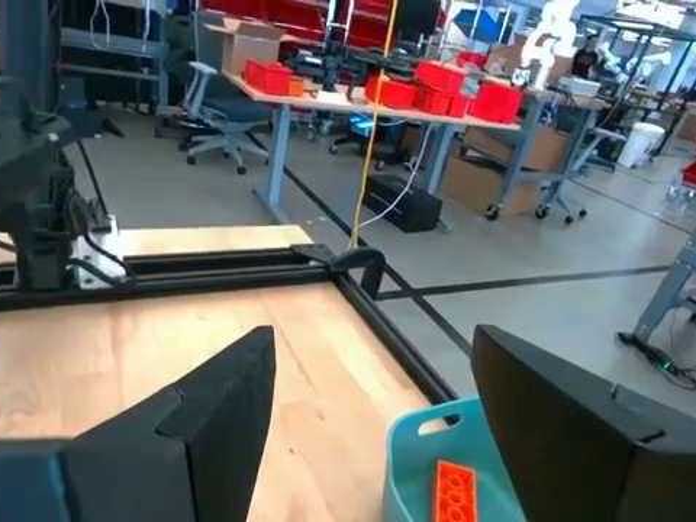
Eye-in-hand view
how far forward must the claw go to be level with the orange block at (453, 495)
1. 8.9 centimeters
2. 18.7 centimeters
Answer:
2.
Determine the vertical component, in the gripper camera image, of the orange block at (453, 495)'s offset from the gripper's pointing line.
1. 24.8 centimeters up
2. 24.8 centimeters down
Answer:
2.
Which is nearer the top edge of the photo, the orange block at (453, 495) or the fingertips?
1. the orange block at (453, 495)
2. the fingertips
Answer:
2.
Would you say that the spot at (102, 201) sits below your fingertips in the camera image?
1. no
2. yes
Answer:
1.
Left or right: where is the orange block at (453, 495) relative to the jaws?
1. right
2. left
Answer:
1.
